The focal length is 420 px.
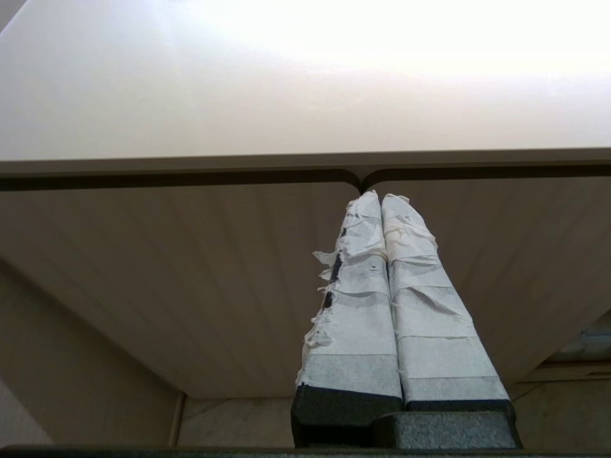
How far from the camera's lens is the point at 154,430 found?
3.274 ft

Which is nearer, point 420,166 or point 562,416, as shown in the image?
point 420,166

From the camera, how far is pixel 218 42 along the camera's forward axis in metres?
0.46

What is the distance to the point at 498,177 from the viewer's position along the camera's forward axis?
1.241 ft

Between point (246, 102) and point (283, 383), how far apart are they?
752mm

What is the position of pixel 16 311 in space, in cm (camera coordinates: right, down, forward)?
(-40.4, 11.6, 62.1)

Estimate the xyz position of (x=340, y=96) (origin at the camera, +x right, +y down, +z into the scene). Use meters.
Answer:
(0.035, -0.128, 0.401)

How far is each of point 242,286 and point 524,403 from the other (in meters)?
0.92

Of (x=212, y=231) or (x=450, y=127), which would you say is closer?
(x=450, y=127)

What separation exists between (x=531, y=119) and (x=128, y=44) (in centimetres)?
42.5

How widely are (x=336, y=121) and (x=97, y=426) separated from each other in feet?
2.45

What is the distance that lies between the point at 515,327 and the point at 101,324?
69.7 cm

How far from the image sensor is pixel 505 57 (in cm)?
42.1

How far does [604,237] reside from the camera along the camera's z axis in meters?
0.45

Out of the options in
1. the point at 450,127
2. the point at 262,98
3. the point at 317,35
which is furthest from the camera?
the point at 317,35

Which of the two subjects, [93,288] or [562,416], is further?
[562,416]

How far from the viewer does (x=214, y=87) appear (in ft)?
1.38

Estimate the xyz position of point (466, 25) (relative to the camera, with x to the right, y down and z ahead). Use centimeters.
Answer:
(18.4, -23.2, 45.7)

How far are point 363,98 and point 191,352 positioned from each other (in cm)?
60.7

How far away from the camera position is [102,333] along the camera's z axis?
78.3 cm

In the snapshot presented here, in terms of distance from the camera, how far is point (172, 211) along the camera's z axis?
43.6 centimetres

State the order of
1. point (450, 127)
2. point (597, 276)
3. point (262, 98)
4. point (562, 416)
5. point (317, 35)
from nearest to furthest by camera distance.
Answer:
1. point (450, 127)
2. point (262, 98)
3. point (317, 35)
4. point (597, 276)
5. point (562, 416)

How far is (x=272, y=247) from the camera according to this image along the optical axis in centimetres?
48.6
